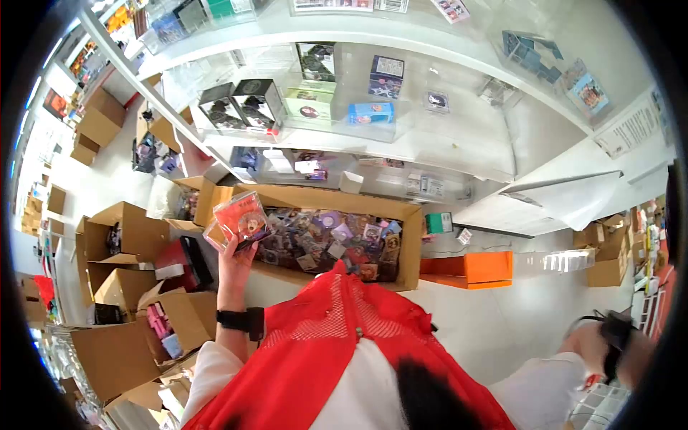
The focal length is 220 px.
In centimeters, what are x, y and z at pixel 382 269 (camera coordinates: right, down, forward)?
(18.4, 28.2, 109.7)

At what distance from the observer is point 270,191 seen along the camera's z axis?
117.8 centimetres

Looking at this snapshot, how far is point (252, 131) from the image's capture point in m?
0.640

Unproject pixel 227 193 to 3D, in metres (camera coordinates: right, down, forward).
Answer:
(-0.693, -0.122, 1.151)

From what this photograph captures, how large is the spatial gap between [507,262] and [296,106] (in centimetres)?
85.2

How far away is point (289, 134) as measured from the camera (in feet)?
2.102

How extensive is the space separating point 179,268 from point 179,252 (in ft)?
0.949

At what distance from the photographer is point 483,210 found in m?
1.105

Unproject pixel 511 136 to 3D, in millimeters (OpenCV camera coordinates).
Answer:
(643, -303, 640)

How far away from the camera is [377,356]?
21.7 cm

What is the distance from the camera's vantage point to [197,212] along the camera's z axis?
0.970 meters

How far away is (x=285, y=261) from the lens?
1.141 metres

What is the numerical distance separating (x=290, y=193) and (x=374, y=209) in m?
0.470

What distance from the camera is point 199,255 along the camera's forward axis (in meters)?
1.138

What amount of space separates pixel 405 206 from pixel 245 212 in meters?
0.750

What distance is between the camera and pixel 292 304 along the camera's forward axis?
16.39 inches

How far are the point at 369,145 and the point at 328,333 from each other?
537 mm
